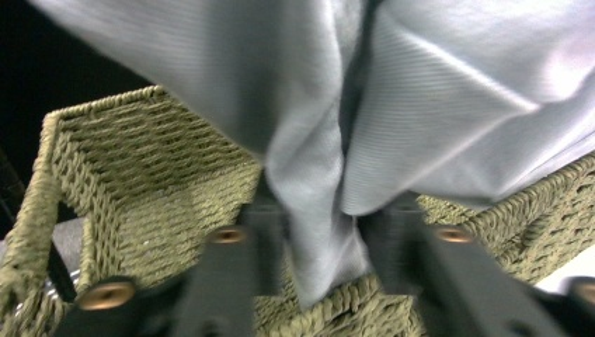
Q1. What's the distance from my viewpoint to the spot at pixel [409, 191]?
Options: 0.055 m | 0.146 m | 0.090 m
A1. 0.090 m

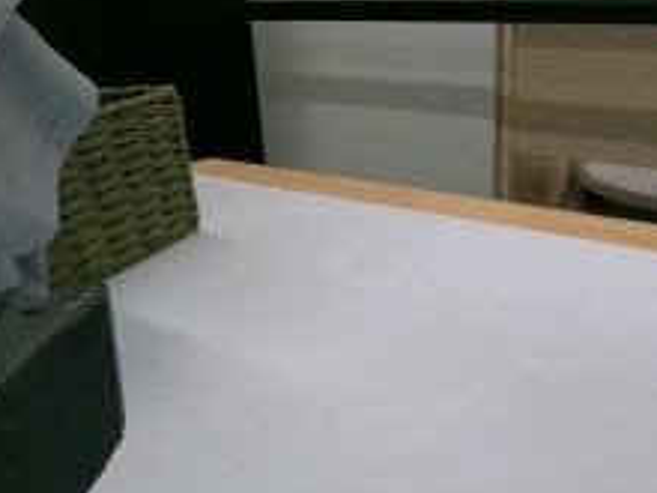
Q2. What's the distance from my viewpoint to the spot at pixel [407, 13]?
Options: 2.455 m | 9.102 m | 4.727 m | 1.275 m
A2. 1.275 m

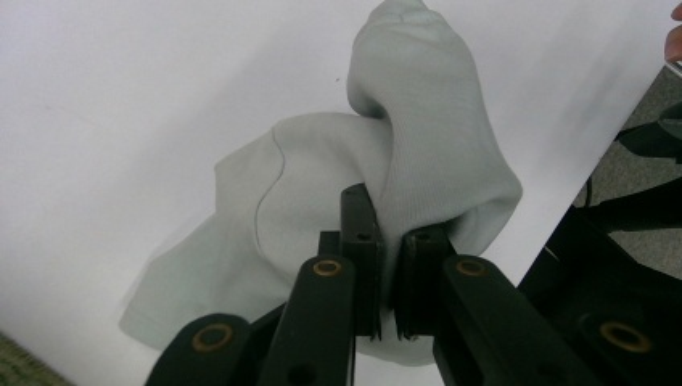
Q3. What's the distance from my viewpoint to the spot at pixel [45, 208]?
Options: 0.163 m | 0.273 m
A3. 0.273 m

